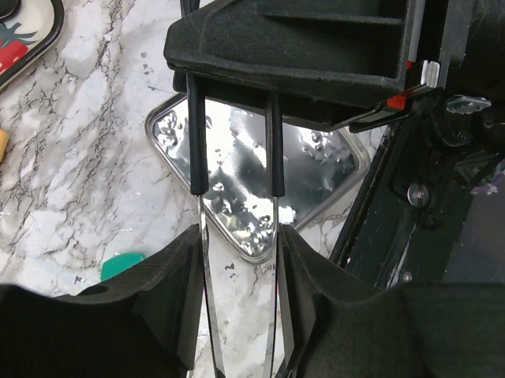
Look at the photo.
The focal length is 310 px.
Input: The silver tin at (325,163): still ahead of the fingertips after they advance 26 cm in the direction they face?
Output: No.
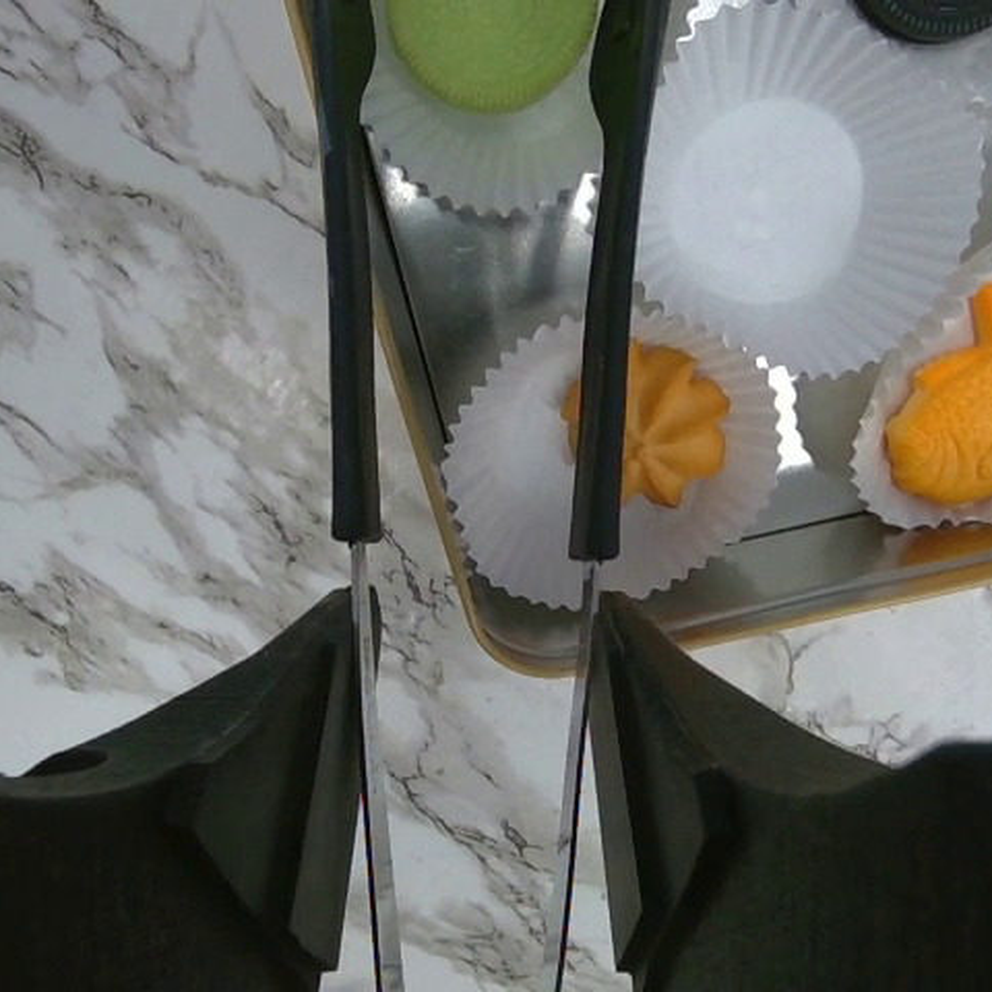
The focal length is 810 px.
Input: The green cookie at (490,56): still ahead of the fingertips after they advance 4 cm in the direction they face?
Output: Yes.
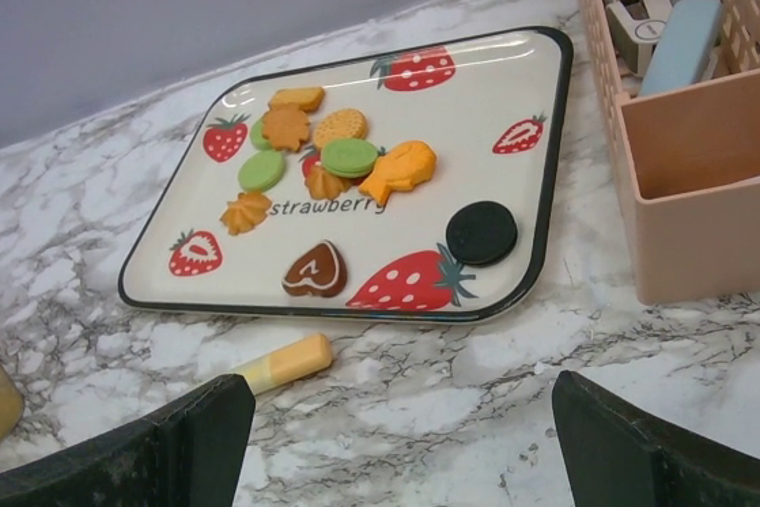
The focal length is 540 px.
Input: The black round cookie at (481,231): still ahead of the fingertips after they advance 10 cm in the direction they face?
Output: Yes.
